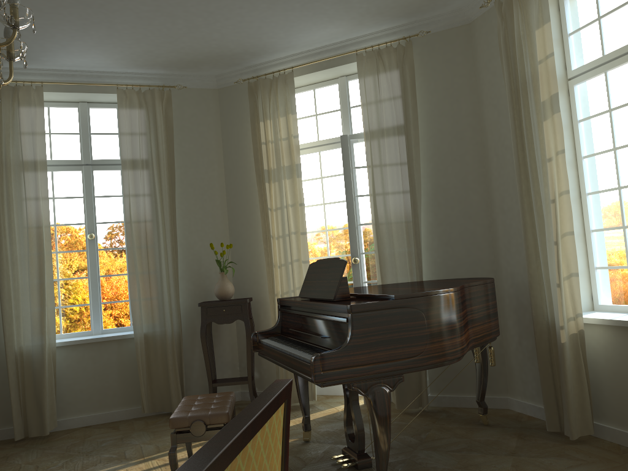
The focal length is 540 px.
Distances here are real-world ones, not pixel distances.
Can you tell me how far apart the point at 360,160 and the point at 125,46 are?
250cm

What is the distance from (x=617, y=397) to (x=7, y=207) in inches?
213

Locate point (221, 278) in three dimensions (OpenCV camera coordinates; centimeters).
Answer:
(-97, 45, 567)

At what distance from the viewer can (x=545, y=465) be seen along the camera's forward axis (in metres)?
3.47

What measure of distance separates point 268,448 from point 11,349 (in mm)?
4731

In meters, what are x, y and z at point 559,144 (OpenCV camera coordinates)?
(1.74, -0.65, 3.86)

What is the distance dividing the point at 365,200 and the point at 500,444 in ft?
8.43

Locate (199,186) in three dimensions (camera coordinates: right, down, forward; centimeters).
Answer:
(-126, -54, 601)

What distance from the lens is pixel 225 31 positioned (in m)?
4.98

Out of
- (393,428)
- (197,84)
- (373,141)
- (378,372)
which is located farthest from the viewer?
(197,84)

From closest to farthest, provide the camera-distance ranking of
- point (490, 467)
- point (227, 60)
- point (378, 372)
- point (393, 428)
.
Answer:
point (378, 372) < point (490, 467) < point (393, 428) < point (227, 60)

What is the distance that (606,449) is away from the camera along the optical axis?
3655mm

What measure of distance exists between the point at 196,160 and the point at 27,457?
3.26 m

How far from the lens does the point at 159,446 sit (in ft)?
15.0

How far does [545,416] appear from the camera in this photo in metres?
4.05

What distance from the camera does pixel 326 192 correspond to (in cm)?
592

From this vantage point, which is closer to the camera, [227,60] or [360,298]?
[360,298]

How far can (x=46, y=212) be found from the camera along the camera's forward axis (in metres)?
5.32

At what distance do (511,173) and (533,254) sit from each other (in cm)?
80

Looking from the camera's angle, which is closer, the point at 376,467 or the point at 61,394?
the point at 376,467

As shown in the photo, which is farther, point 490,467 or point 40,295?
point 40,295

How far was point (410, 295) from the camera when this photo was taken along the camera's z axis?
125 inches

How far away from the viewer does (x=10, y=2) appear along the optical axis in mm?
2071
